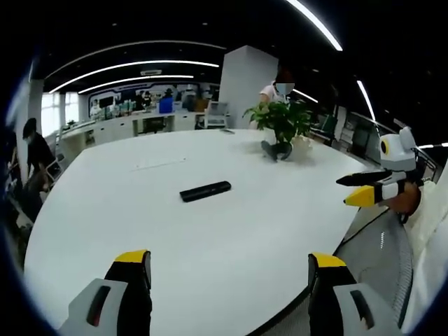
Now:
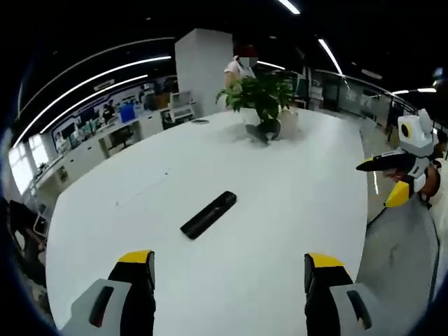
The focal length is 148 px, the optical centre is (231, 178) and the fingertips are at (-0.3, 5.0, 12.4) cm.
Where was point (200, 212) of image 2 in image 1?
[199, 187]
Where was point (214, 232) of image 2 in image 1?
[204, 203]
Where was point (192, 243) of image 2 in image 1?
[184, 205]
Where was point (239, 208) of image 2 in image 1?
[231, 194]
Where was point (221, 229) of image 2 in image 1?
[210, 202]
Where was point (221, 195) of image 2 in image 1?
[219, 182]
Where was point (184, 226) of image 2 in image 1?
[183, 192]
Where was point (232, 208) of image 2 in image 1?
[225, 193]
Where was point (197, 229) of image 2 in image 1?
[192, 196]
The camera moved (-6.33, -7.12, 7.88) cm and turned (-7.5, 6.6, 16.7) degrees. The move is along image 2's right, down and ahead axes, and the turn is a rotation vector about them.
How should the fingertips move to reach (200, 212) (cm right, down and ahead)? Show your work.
Same point in image 1: (199, 187)
Lens distortion: small
With the camera's turn undone = (199, 187) rotated by (7.5, -6.6, -16.7) degrees = (182, 179)
Parallax in y = 179 - 212 = -33 px
Pixels from centre = 179 - 178 = 1 px
Depth = (focal length * move down - pixels from centre * move ahead) / parallax = (148 * (-7.12) - 1 * 7.88) / (-33) = (-1053.76 - 7.88) / (-33) = -1061.64 / (-33) = 32.2 cm
Right of the camera ≈ -6.8 cm
Down from the camera ≈ 7.6 cm
Offset = (right, down, depth) - fingertips = (-6.8, 7.6, 32.2) - (-0.3, 5.0, 12.4) = (-6.5, 2.6, 19.8) cm
Would the fingertips close on that exact spot? no
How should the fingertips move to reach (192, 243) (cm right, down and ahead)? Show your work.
Same point in image 1: (184, 205)
Lens distortion: too large to triangulate
Depth ≈ 26.8 cm
Right of the camera ≈ -7.6 cm
Down from the camera ≈ 12.9 cm
Offset = (right, down, depth) - fingertips = (-7.6, 12.9, 26.8) - (-0.3, 5.0, 12.4) = (-7.3, 7.9, 14.4) cm
Would the fingertips close on that exact spot? no
